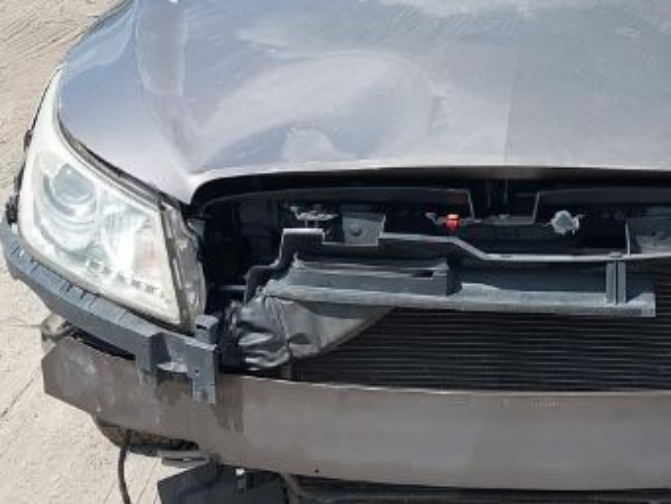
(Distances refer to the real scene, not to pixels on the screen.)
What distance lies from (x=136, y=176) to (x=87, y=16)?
527cm

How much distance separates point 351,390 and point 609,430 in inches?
18.4

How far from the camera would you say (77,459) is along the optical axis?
11.6 feet

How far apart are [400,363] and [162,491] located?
0.57m

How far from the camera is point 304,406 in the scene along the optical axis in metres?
2.47

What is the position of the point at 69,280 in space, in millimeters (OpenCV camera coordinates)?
(-502, 50, 2626)

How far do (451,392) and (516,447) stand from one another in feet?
0.50

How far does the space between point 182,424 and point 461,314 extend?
571 millimetres

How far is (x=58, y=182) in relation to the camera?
2725mm

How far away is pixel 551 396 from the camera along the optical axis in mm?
2383

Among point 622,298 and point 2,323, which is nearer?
point 622,298

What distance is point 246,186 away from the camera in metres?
2.49

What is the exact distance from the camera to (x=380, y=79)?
260cm

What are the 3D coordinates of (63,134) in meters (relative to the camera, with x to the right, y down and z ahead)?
(-0.55, -0.24, 2.77)

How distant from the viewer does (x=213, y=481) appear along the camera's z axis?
9.07 ft

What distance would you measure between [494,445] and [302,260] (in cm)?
49

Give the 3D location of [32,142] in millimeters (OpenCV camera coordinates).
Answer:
(-640, -237, 2903)

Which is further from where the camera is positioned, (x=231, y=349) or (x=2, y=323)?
(x=2, y=323)

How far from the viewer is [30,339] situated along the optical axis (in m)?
4.11

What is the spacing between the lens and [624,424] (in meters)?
2.36
